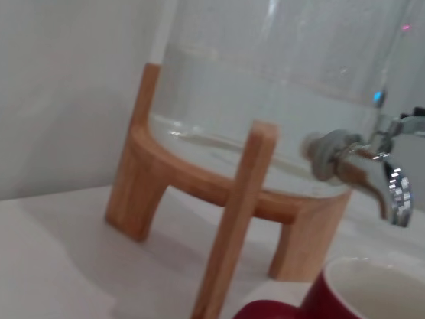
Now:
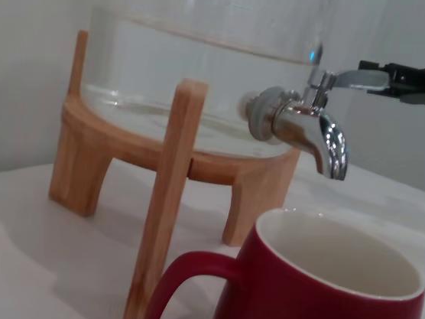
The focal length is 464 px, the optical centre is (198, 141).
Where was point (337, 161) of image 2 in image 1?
[400, 207]
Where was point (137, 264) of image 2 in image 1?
[199, 296]
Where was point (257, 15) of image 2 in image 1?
[324, 61]
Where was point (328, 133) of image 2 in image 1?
[392, 178]
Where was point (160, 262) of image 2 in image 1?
[221, 297]
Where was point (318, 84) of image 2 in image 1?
[384, 130]
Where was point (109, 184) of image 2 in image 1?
[159, 210]
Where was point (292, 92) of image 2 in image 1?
[355, 134]
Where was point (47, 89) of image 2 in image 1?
[107, 116]
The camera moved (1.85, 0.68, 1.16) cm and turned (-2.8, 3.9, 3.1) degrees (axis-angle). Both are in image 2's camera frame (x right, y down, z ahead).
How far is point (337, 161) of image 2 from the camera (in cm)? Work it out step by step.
In image 1: (400, 207)
Lens distortion: small
Without the rotation = (400, 207) rotated by (2.8, -3.9, -3.1) degrees = (365, 173)
Shift in x = 365 − 337 = 28 px
Pixels from centre = 365 − 198 = 167 px
Depth = (focal length × move right − pixels from centre × move ahead) / shift = (464 × 1.85 − 167 × 1.16) / 28 = (858.4 − 193.72) / 28 = 664.68 / 28 = 23.7 cm
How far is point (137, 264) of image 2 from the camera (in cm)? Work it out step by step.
In image 1: (199, 296)
Lens distortion: small
Without the rotation = (199, 296) rotated by (2.8, -3.9, -3.1) degrees = (175, 272)
Shift in x = 175 − 137 = 38 px
Pixels from centre = 175 − 198 = -23 px
Depth = (focal length × move right − pixels from centre × move ahead) / shift = (464 × 1.85 − (-23) × 1.16) / 38 = (858.4 − (-26.68)) / 38 = 885.08 / 38 = 23.3 cm
